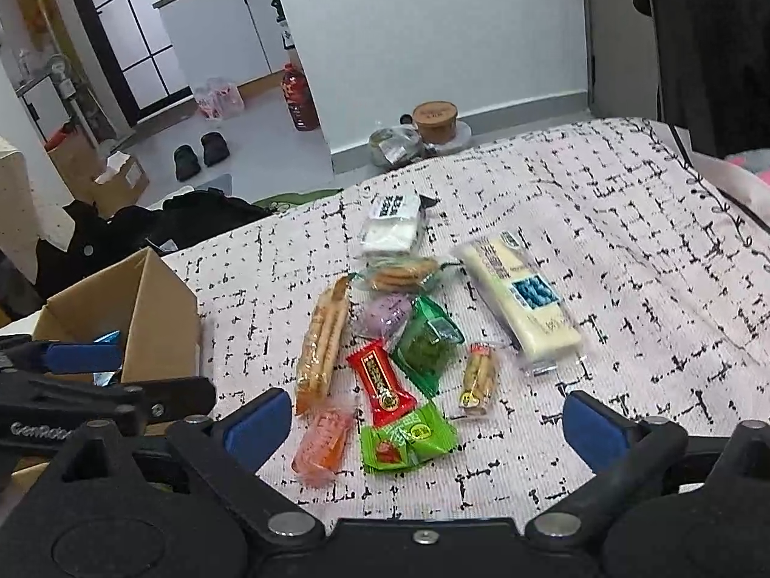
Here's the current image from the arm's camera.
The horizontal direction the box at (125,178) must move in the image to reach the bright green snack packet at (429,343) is right.
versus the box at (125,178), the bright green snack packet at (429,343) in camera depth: closer
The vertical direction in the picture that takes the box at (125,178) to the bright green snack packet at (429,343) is down.
